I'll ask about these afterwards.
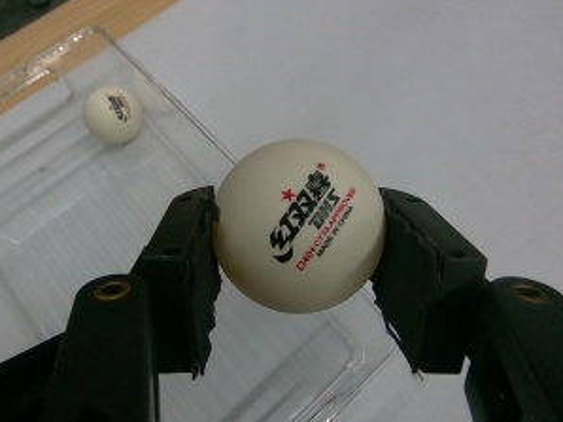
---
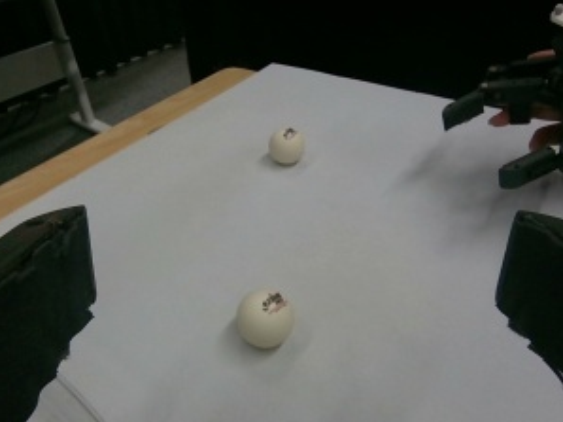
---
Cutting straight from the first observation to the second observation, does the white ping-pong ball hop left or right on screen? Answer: right
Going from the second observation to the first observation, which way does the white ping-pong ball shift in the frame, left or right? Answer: left
